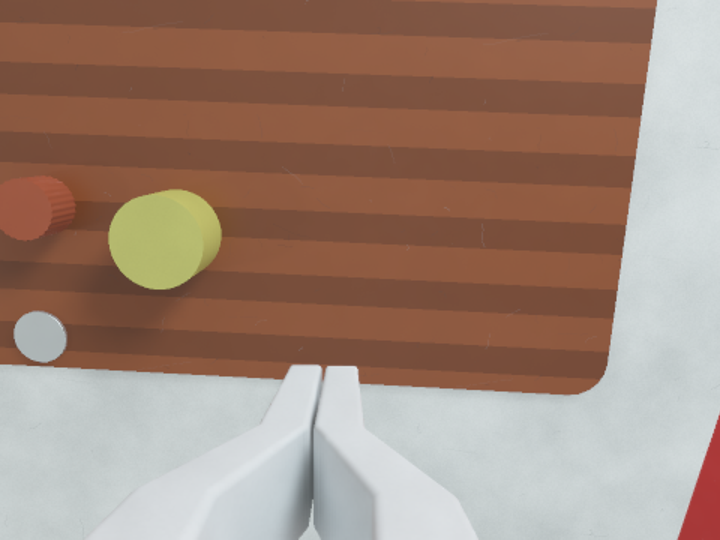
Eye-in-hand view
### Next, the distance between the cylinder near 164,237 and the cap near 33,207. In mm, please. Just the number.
59

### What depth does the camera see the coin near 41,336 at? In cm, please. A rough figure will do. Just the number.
28

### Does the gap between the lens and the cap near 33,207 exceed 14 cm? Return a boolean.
True

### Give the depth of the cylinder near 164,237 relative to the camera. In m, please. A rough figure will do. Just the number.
0.24

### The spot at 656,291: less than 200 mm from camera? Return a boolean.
False

